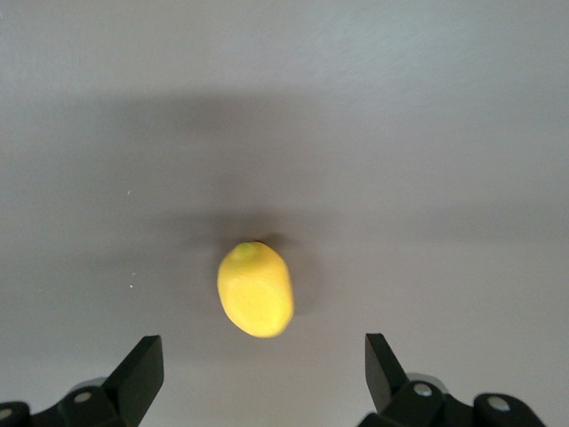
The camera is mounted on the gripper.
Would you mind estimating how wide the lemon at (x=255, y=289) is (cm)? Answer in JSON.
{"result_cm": 6.3}
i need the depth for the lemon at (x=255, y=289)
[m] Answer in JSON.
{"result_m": 0.276}
